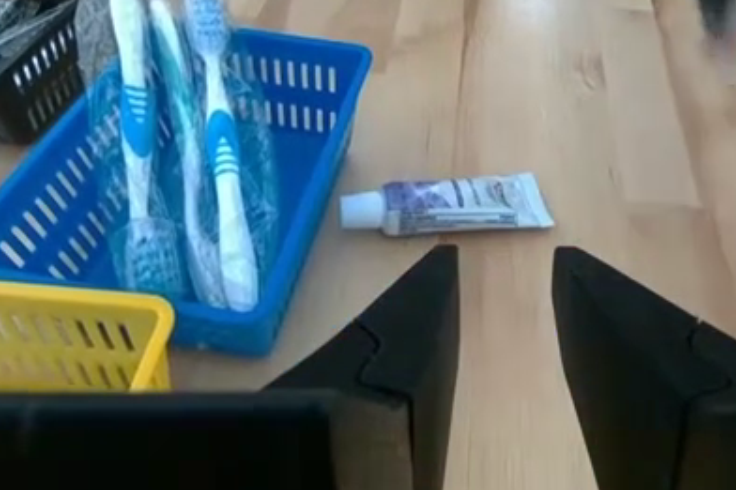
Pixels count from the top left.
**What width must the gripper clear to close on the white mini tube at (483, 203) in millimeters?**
24

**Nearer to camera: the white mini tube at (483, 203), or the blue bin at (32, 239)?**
blue bin

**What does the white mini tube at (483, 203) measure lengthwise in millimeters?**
98

